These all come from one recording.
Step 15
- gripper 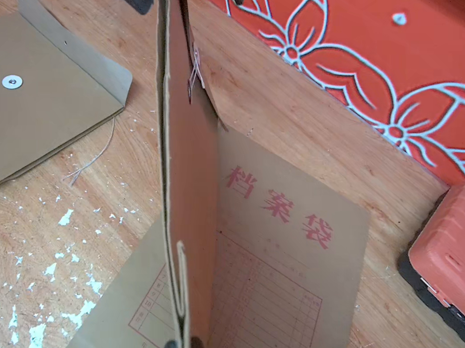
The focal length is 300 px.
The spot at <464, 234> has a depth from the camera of 40.9 cm.
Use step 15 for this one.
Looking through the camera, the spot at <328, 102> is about 56.7 cm away.
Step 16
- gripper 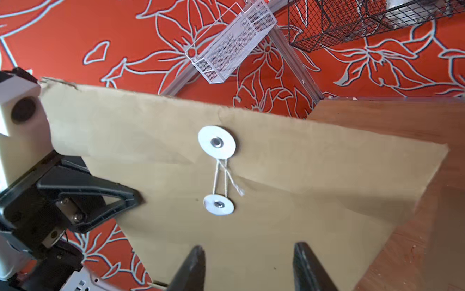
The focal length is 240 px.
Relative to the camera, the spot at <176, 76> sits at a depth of 75.3 cm.
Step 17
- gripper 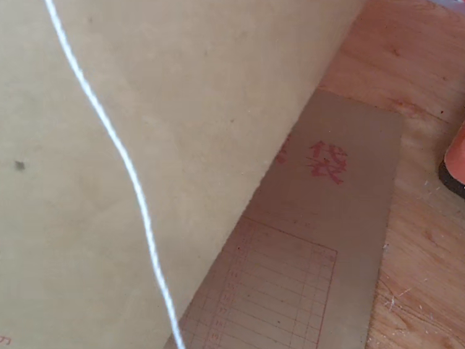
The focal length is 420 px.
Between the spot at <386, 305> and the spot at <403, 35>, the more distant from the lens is the spot at <403, 35>.
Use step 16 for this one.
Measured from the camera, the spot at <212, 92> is 80.8 cm away.
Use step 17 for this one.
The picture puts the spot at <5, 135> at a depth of 11.1 cm.
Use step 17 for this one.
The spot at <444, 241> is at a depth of 39.8 cm.
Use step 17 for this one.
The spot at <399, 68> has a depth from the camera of 47.6 cm.
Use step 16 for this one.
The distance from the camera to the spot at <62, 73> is 64.9 cm.
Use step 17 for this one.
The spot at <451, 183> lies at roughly 40.4 cm from the camera.
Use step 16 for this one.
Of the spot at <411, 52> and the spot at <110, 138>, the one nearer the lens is the spot at <110, 138>.
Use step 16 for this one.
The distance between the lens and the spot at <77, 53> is 65.2 cm.
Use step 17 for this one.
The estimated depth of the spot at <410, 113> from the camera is 45.2 cm.
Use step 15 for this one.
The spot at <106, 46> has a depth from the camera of 45.7 cm.
